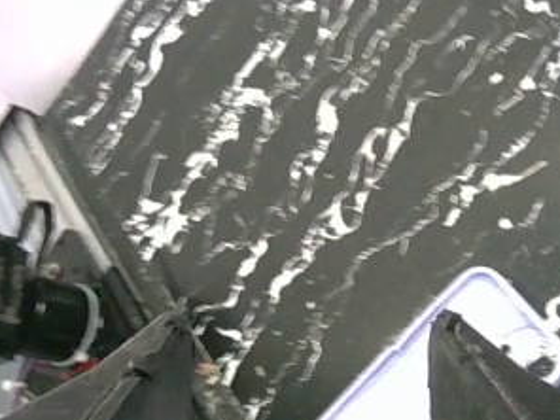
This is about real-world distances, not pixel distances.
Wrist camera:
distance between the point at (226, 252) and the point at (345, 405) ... 0.155 meters
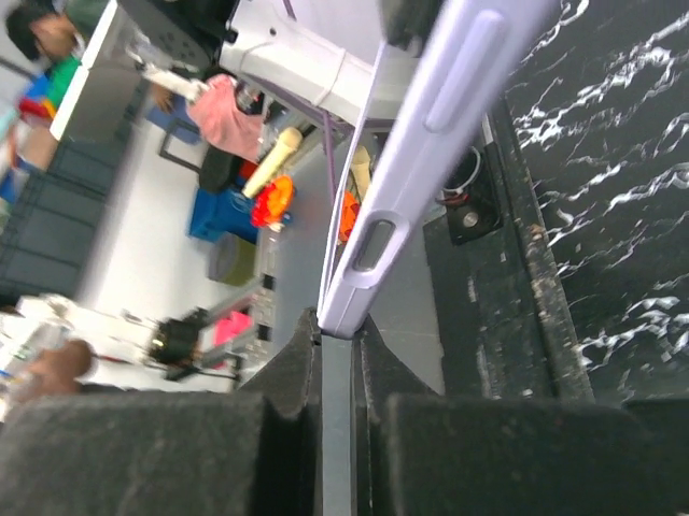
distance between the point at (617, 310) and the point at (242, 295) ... 0.712 meters
